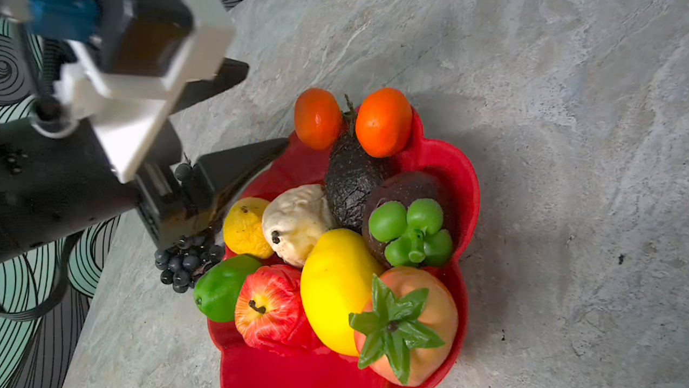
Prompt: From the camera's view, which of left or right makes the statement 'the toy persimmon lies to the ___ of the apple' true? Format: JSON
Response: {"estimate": "right"}

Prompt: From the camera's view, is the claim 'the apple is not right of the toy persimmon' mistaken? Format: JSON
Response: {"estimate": "no"}

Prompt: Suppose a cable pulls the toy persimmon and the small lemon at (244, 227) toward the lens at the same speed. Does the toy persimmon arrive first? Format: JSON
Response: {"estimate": "yes"}

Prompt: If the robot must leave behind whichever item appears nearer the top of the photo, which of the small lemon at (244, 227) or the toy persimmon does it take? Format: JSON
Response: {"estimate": "the toy persimmon"}

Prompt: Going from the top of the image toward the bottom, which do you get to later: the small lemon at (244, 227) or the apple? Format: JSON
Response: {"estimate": "the apple"}

